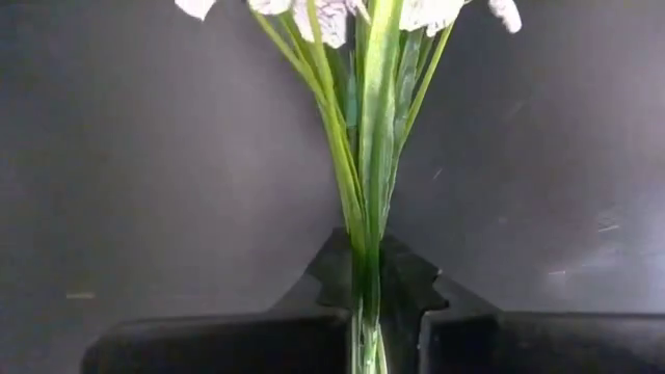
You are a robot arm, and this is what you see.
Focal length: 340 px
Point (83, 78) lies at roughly 16 centimeters from the camera.
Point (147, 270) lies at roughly 16 centimeters from the camera.
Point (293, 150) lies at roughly 16 centimeters from the camera.
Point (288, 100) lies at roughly 16 centimeters from the camera.
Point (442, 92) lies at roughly 16 centimeters from the camera.
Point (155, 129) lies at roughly 16 centimeters from the camera.
